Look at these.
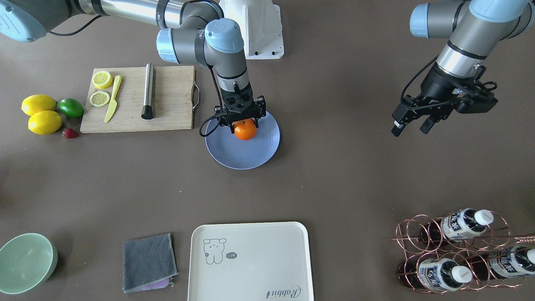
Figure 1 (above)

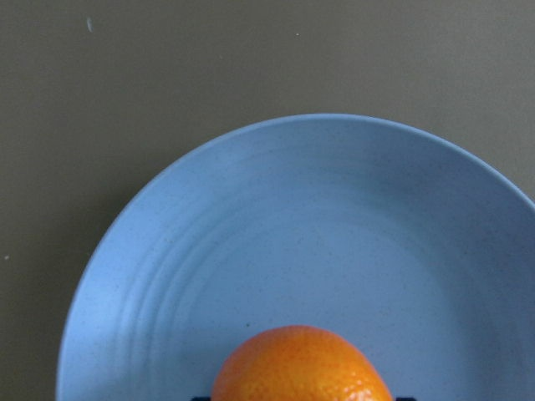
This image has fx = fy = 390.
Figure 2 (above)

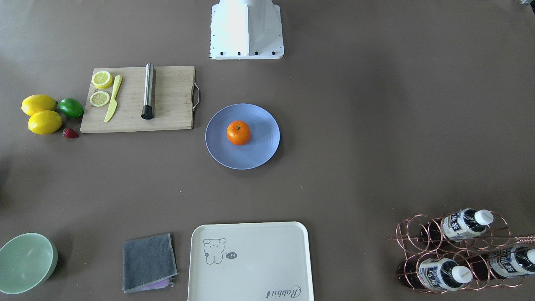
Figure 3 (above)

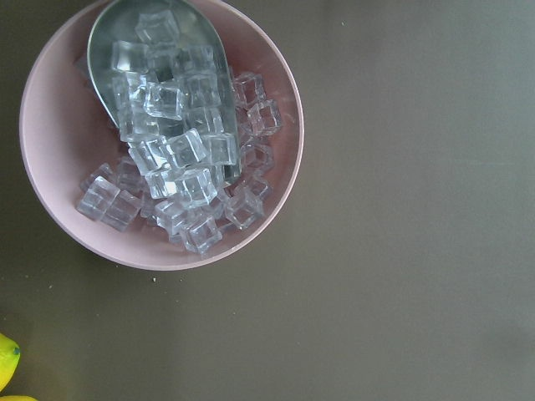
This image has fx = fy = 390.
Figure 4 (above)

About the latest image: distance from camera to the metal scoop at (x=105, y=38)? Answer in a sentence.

The z-distance from the camera to the metal scoop at (x=105, y=38) is 0.265 meters.

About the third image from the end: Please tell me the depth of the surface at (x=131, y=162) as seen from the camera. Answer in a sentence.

The range from the camera to the surface at (x=131, y=162) is 0.215 meters.

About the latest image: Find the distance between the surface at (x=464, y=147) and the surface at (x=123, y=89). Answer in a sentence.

A string stretched from the surface at (x=464, y=147) to the surface at (x=123, y=89) would measure 0.318 meters.

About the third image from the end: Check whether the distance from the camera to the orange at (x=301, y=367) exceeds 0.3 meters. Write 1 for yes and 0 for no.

0

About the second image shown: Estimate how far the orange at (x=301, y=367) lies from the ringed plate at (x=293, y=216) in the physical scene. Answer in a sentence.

The real-world distance between the ringed plate at (x=293, y=216) and the orange at (x=301, y=367) is approximately 0.080 meters.

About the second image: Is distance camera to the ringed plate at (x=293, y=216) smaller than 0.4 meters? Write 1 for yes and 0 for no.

1

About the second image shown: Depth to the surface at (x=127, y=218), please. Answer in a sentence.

From where the picture was taken, the surface at (x=127, y=218) is about 0.177 meters away.

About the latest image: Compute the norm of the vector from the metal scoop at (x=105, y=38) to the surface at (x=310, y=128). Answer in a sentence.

distance from the metal scoop at (x=105, y=38) to the surface at (x=310, y=128) is roughly 0.192 meters

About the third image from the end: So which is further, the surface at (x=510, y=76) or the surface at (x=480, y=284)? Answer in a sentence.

Of the surface at (x=510, y=76) and the surface at (x=480, y=284), the one with the larger depth is the surface at (x=510, y=76).

